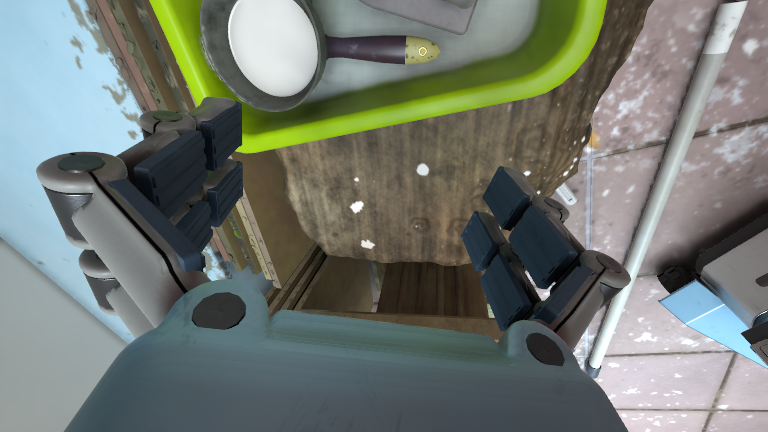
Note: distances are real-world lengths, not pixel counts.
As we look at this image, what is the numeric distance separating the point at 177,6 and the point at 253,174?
0.211 metres

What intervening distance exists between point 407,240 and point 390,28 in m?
0.286

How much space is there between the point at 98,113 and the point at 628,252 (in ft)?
3.690

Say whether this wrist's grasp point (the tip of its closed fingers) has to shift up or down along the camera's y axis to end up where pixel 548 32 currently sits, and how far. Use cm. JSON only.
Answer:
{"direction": "up", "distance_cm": 14.6}

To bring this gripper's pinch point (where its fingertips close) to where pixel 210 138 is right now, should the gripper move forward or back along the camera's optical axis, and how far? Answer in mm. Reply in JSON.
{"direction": "back", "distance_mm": 44}

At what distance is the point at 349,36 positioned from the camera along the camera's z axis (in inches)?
12.68

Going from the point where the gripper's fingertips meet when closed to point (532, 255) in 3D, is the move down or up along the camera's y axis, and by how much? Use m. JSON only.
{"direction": "down", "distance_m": 0.033}

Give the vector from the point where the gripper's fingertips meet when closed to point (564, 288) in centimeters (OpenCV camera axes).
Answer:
(5.6, 3.8, -6.8)

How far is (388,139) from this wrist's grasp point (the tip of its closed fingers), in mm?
249

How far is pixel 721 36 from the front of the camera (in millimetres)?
508

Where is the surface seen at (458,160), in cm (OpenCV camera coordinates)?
(9.7, -7.2, 38.4)

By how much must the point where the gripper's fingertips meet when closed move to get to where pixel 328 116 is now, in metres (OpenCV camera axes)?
(-0.050, -0.086, 0.159)

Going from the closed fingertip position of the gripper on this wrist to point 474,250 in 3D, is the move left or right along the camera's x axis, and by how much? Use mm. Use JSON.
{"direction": "right", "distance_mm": 55}

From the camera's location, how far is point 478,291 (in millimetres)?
609

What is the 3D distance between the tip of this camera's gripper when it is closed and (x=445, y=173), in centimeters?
26.6

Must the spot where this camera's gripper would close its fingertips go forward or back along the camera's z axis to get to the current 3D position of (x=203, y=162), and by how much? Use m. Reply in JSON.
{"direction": "back", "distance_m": 0.048}

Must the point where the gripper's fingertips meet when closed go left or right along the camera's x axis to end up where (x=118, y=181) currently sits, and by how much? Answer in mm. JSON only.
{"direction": "left", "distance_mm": 54}

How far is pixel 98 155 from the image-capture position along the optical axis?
7.1 cm

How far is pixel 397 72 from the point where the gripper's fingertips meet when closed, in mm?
237

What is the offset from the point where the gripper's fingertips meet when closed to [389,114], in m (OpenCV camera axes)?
(0.013, -0.081, 0.138)
